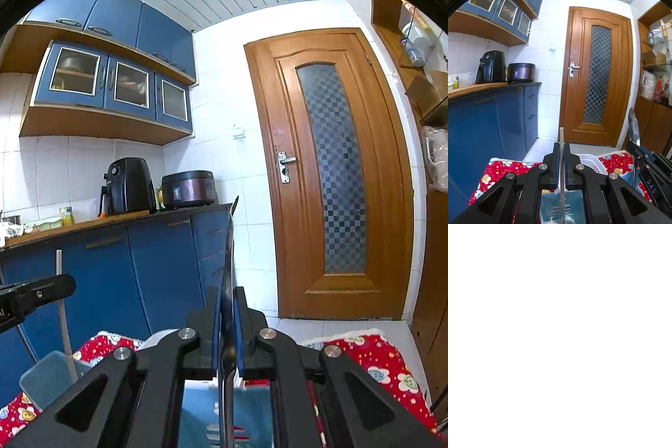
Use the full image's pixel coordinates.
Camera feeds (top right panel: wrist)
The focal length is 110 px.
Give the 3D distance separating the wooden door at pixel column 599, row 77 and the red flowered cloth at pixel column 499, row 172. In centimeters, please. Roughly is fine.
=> 126 centimeters.
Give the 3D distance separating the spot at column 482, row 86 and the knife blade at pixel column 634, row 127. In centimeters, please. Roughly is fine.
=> 59 centimeters.
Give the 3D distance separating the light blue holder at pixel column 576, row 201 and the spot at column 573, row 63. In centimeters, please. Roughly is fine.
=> 124 centimeters.
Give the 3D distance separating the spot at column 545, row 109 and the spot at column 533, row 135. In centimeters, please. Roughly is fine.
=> 37 centimeters.
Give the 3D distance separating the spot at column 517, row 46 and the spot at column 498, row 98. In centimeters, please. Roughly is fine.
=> 102 centimeters.
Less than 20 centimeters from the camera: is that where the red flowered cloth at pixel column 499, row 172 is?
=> No.
